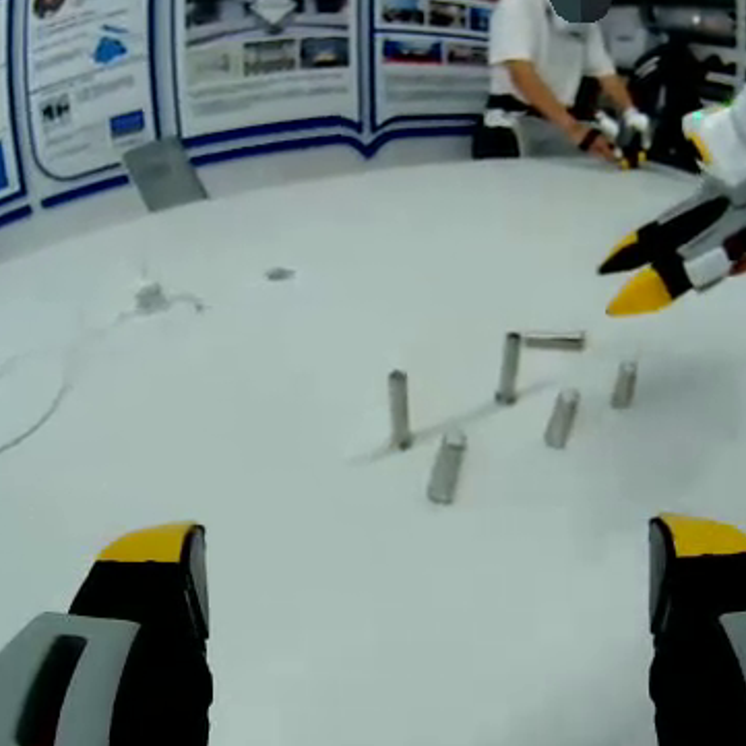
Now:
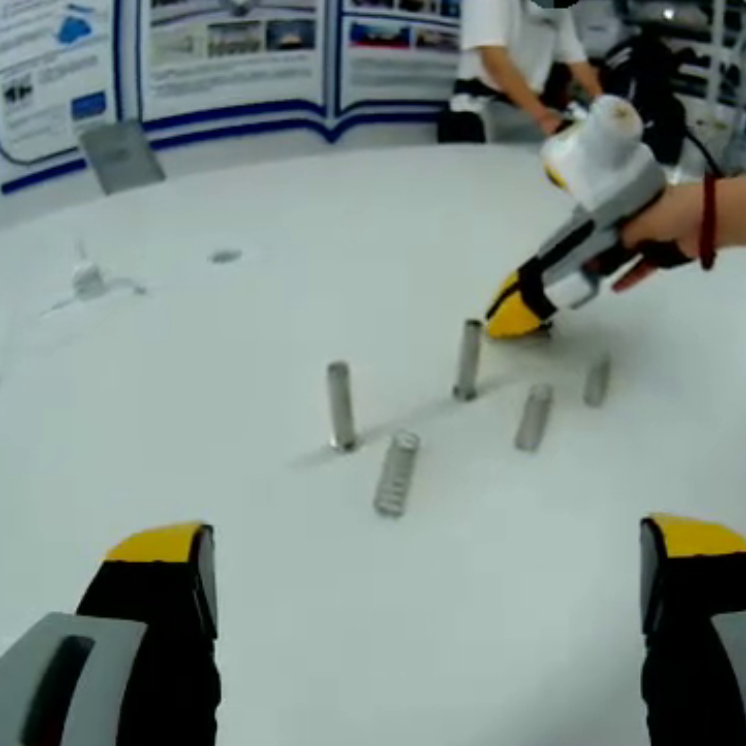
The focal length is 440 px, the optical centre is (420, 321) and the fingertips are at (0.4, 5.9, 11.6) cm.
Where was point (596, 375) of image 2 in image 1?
[623, 380]
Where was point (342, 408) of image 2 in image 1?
[400, 410]
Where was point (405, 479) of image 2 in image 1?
[453, 476]
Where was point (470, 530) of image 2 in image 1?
[511, 518]
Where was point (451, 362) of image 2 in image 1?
[494, 370]
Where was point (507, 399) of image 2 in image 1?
[544, 403]
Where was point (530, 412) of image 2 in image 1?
[559, 414]
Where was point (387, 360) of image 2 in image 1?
[436, 367]
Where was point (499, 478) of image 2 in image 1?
[539, 475]
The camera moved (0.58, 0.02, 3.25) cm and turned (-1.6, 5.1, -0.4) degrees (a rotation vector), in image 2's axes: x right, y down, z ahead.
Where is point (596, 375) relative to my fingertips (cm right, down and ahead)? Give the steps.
In image 1: (623, 380)
Lens distortion: too large to triangulate
Depth by eye ≈ 30.5 cm
Right of the camera ≈ 13.0 cm
Down from the camera ≈ 4.0 cm
From the fingertips = (right, down, depth) − fingertips = (13.0, 4.0, 30.5) − (0.4, 5.9, 11.6) = (12.6, -1.9, 18.9) cm
If I closed now, would that point be between the fingertips? no
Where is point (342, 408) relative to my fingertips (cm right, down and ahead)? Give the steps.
In image 1: (400, 410)
Lens distortion: too large to triangulate
Depth by eye ≈ 23.2 cm
Right of the camera ≈ -4.3 cm
Down from the camera ≈ 4.7 cm
From the fingertips = (right, down, depth) − fingertips = (-4.3, 4.7, 23.2) − (0.4, 5.9, 11.6) = (-4.7, -1.2, 11.6) cm
If I closed now, would that point be between the fingertips? no
